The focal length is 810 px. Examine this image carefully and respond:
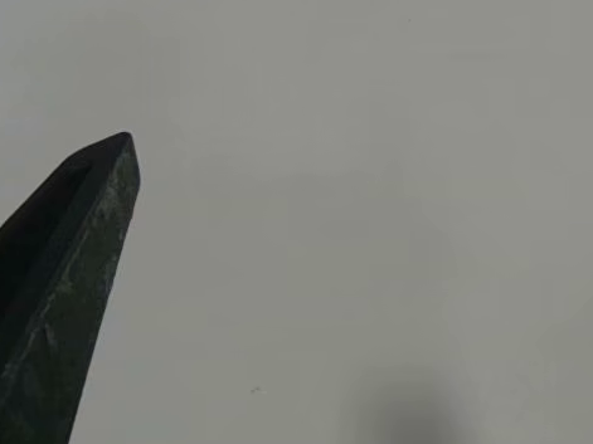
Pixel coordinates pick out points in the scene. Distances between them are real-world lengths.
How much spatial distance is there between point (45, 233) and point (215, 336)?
14.5cm

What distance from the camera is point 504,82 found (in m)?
0.317

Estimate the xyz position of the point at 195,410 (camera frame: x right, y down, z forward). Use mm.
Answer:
(-26, 50, 224)

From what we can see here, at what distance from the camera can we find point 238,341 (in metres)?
0.239

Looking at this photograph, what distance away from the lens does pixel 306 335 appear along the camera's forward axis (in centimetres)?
23.8

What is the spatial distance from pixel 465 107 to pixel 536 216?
0.063m

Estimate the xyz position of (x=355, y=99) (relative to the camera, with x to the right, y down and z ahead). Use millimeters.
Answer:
(24, -48, 318)

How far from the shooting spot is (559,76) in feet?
1.038

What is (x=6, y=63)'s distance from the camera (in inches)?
14.29

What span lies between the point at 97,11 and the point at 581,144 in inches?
9.16

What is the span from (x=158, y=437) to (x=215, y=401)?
0.017 m

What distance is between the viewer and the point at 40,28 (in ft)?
1.255

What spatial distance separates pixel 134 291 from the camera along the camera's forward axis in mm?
257

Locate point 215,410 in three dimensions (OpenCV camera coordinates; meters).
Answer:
(-0.021, 0.050, 0.224)

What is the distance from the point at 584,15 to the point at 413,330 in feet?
0.628

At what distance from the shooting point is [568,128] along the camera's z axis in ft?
0.959

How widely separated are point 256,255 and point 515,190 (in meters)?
0.090

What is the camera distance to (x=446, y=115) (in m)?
0.305
